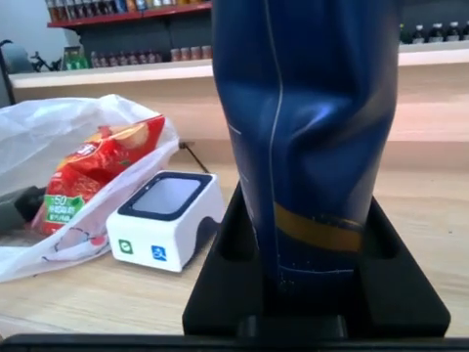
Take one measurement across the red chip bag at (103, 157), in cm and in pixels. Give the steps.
Actual size: about 18.6 cm
Endpoints: (37, 214), (149, 119)
Size in the image = sqrt((149 - 37)^2 + (214 - 119)^2) = 147 px
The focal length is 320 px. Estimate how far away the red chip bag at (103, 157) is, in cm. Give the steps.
Distance from the camera = focal length * actual size / size in the image = 320 * 18.6 / 147 = 40.5 cm
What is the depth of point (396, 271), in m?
0.076
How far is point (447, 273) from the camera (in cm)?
31.7
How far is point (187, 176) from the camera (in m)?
0.416
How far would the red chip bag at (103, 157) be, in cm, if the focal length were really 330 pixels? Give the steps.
Distance from the camera = focal length * actual size / size in the image = 330 * 18.6 / 147 = 41.8 cm
